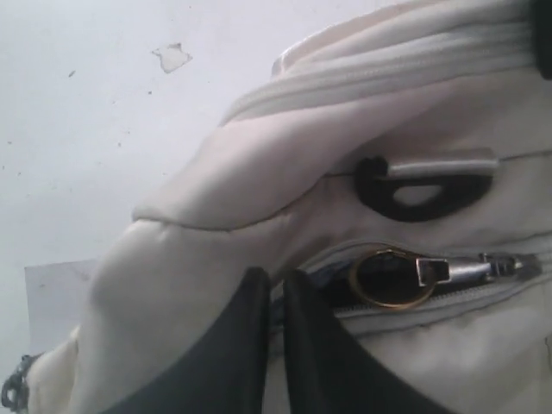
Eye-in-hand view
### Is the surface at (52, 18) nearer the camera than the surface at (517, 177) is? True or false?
false

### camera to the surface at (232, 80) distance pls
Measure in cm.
28.8

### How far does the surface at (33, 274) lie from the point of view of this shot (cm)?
24.6

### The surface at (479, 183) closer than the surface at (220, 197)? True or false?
false

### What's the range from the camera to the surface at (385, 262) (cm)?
14.2

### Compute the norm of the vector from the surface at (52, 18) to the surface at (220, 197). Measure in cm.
25.5

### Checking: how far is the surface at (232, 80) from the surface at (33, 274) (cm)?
17.0

